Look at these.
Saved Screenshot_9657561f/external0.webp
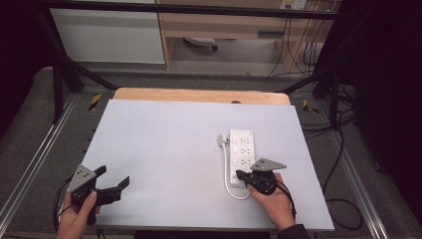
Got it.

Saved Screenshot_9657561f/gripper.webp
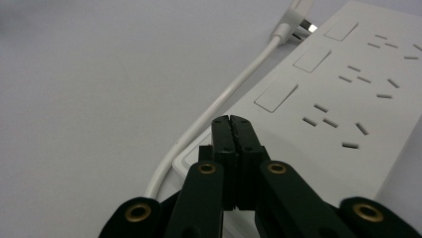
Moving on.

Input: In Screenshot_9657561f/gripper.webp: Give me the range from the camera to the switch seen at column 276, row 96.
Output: 13.5 cm or so.
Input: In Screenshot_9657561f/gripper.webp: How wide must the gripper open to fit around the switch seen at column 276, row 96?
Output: Maybe 1.3 cm.
